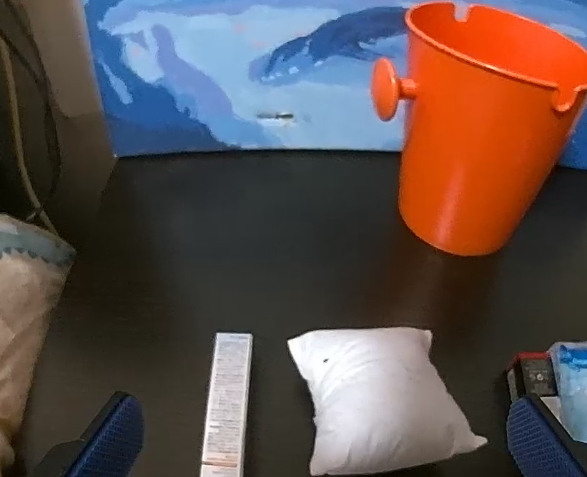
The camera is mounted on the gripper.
Question: Please tell me the depth of the point at x=58, y=13 as seen from the camera. (in inches)
Answer: 12.8

Question: Please tell me the depth of the point at x=471, y=272 as seen from the camera. (in inches)
Answer: 10.9

Question: Please tell me the depth of the point at x=475, y=372 as seen from the camera. (in inches)
Answer: 9.0

Question: Please tell me the depth of the point at x=302, y=251 as seen from the camera. (in inches)
Answer: 11.6

Question: Please tell me the depth of the point at x=304, y=58 as seen from the camera. (in inches)
Answer: 12.3

Question: Please tell me the depth of the point at x=175, y=74 as seen from the camera. (in inches)
Answer: 12.7

Question: Can you tell how far the point at x=332, y=370 is from the camera in inches?
Answer: 7.4

